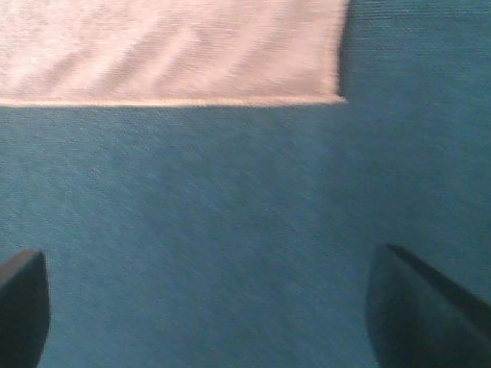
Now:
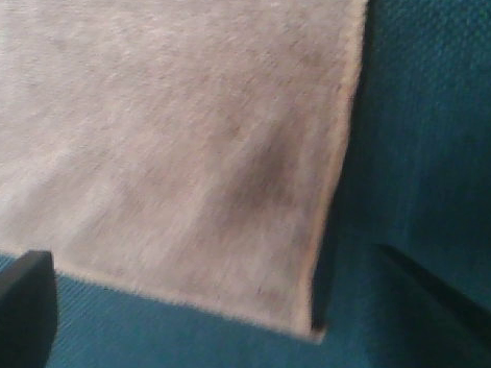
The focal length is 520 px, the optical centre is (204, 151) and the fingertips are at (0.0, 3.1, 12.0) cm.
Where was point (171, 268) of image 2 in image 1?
[236, 80]
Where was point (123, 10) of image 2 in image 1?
out of view
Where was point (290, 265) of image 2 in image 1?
[320, 51]
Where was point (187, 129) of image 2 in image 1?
out of view
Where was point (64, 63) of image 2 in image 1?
out of view
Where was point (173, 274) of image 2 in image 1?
[237, 84]
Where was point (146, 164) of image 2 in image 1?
[215, 15]
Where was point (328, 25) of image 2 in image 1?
out of view
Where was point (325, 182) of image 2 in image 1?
out of view
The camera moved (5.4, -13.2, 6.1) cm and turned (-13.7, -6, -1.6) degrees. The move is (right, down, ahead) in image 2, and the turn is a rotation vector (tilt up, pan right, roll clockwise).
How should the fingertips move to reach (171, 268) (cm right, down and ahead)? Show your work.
Same point in image 1: (236, 80)
Lens distortion: small
With the camera's turn undone = (236, 80) rotated by (13.7, 6, 1.6) degrees = (299, -54)
Shift in y = -54 - 268 = -322 px
Pixels from centre = -54 - 151 = -205 px
Depth = (focal length · move down - pixels from centre · move ahead) / shift = (520 · (-13.2) - (-205) · 6.1) / (-322) = (-6864 - (-1250.5)) / (-322) = -5613.5 / (-322) = 17.4 cm
Right of the camera = (x - centre x) · depth / focal length = (171 - 204) · 17.4 / 520 = -1.1 cm
Down from the camera = (y - centre y) · depth / focal length = (268 - 151) · 17.4 / 520 = 3.9 cm
From the fingertips = (right, down, depth) - fingertips = (-1.1, 3.9, 17.4) - (0.0, 3.1, 12.0) = (-1.1, 0.8, 5.4) cm
Would the fingertips close on that exact spot? no
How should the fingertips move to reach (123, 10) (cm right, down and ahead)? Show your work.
Same point in image 1: out of view, so can't triangulate
Depth by eye ≈ 16.9 cm
Right of the camera = (x - centre x) · depth / focal length = (123 - 204) · 16.9 / 520 = -2.6 cm
Down from the camera = (y - centre y) · depth / focal length = (10 - 151) · 16.9 / 520 = -4.6 cm
From the fingertips = (right, down, depth) - fingertips = (-2.6, -4.6, 16.9) - (0.0, 3.1, 12.0) = (-2.6, -7.7, 4.9) cm
Would the fingertips close on that exact spot? no
